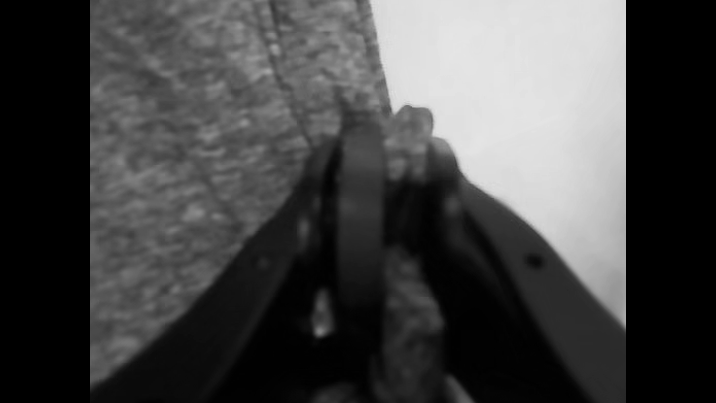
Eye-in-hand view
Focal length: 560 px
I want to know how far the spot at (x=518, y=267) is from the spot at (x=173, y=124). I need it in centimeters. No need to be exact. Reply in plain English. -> It's about 8 centimetres.
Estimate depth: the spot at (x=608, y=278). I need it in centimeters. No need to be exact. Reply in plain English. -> I'd estimate 12 centimetres.
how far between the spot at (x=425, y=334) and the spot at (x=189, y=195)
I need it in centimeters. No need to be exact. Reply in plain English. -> ~6 centimetres
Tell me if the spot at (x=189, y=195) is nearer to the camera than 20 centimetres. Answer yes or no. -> Yes.
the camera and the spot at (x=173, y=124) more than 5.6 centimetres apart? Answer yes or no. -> Yes.
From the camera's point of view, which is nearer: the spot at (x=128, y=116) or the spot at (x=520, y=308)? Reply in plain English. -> The nearer one is the spot at (x=520, y=308).
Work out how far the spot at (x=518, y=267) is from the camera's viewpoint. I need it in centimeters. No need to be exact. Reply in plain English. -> 8 centimetres, roughly.
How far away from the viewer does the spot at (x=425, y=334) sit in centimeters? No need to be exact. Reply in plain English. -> Somewhere near 10 centimetres.
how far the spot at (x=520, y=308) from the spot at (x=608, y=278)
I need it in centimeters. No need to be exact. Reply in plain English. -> Close to 6 centimetres.
